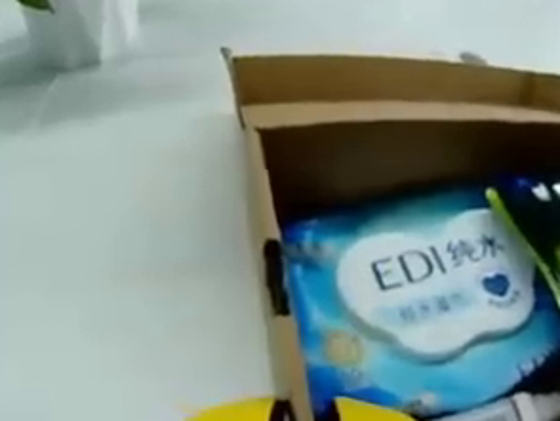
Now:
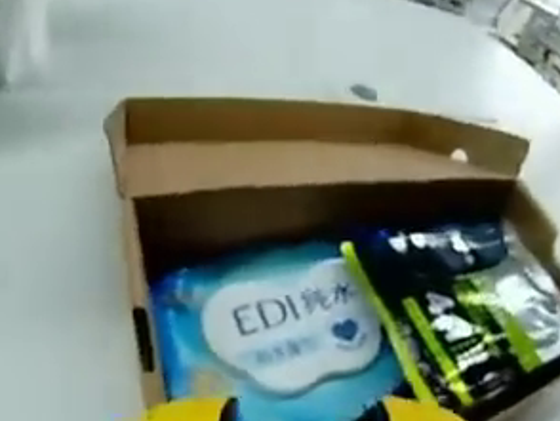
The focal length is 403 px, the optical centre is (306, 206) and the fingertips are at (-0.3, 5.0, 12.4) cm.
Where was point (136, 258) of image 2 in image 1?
[266, 197]
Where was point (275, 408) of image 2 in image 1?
[423, 375]
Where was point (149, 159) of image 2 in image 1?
[268, 111]
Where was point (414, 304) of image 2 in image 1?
out of view
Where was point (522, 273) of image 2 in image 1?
out of view
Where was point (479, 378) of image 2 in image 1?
out of view
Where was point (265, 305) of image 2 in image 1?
[408, 258]
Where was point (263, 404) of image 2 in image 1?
[409, 370]
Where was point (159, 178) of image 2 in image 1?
[282, 119]
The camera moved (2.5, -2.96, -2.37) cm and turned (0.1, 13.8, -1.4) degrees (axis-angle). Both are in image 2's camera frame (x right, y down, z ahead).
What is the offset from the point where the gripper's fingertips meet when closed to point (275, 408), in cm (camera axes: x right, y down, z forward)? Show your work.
Match in image 1: (423, 375)
Lens distortion: too large to triangulate
Depth ≈ 18.6 cm
Right of the camera ≈ -1.6 cm
Down from the camera ≈ 10.2 cm
Offset = (right, down, depth) - fingertips = (-1.6, 10.2, 18.6) - (-0.3, 5.0, 12.4) = (-1.3, 5.2, 6.2) cm
Would closing now pinch that exact spot? no
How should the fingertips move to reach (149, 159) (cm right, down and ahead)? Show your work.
Match in image 1: (268, 111)
Lens distortion: small
With the camera's turn undone = (268, 111) rotated by (-0.1, -13.8, 1.4) degrees = (168, 105)
Disparity in y = 105 - 159 = -54 px
Pixels from centre = 105 - 206 = -101 px
Depth = (focal length * move down - pixels from centre * move ahead) / disparity = (403 * (-2.96) - (-101) * (-2.37)) / (-54) = (-1192.88 - 239.37) / (-54) = -1432.25 / (-54) = 26.5 cm
Right of the camera ≈ -10.9 cm
Down from the camera ≈ -3.3 cm
Offset = (right, down, depth) - fingertips = (-10.9, -3.3, 26.5) - (-0.3, 5.0, 12.4) = (-10.6, -8.3, 14.1) cm
Would closing now pinch that exact spot? no
